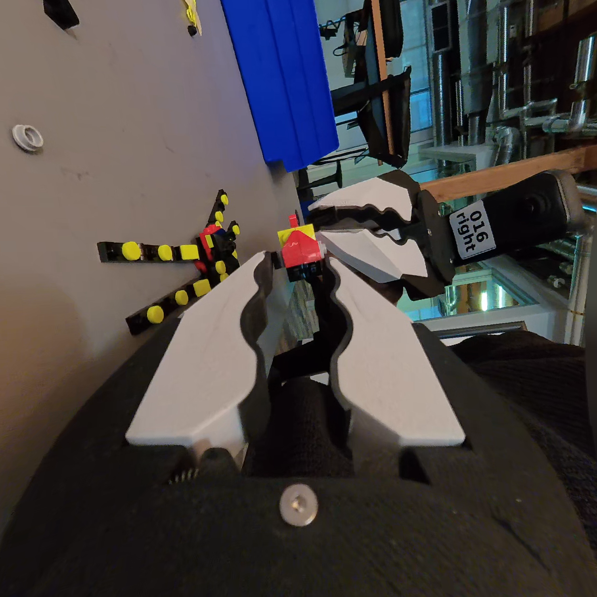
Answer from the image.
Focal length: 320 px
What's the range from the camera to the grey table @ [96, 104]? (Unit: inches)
5in or so.
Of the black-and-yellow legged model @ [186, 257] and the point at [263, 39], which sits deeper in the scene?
the point at [263, 39]
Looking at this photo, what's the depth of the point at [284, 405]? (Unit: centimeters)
Estimated at 28cm.
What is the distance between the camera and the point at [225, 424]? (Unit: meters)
0.07m or so.
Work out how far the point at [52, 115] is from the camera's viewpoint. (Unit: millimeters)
It's roughly 116mm from the lens.
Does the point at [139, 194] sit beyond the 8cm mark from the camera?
Yes
